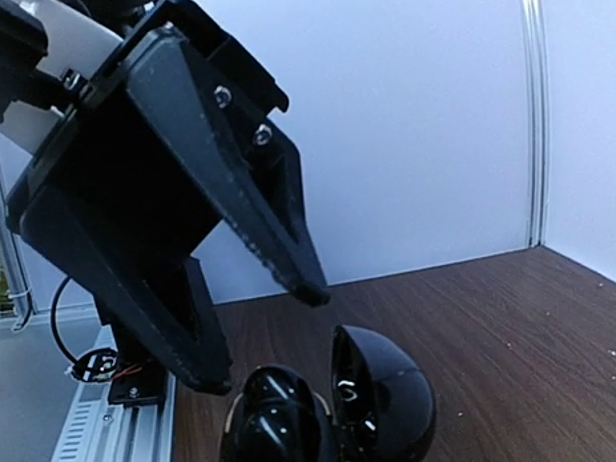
### Given the surface at [83, 175] and the surface at [527, 416], return the one closer to the camera.
a) the surface at [83, 175] b) the surface at [527, 416]
a

### Camera-to-surface at [104, 398] range?
a) 24.3 cm b) 12.6 cm c) 6.5 cm d) 47.1 cm
d

### Distance of the surface at [246, 219] from the lens?
a) 13.7 cm b) 9.5 cm
b

### Which object, the surface at [568, 324] or the surface at [409, 73], has more distance to the camera?
a) the surface at [409, 73] b) the surface at [568, 324]
a

### What's the depth to the surface at [153, 21]?
a) 5.8 cm b) 12.5 cm
b

### In three-dimensional space, how far apart are the surface at [409, 73] and the surface at [153, 21]?
a) 69.1 cm b) 148.5 cm c) 101.3 cm
a

### Any idea how far the surface at [246, 219] is from the surface at [104, 398]?
a) 24.7 cm b) 48.2 cm c) 6.4 cm d) 12.6 cm
b

### The surface at [527, 416] from the surface at [83, 175], distance?
a) 148.9 cm b) 44.6 cm c) 81.5 cm
b

